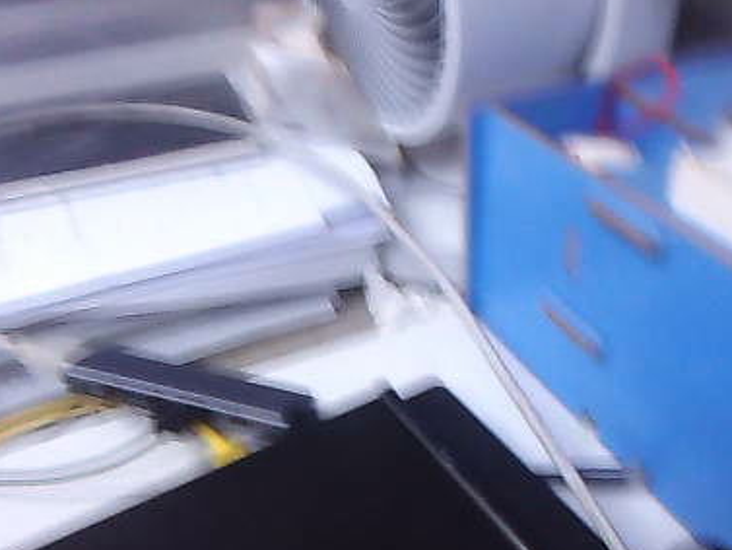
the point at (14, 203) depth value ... 53cm.
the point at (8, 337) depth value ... 44cm.
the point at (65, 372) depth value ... 41cm.
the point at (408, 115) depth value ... 53cm.
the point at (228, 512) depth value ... 32cm.
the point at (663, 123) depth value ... 38cm.
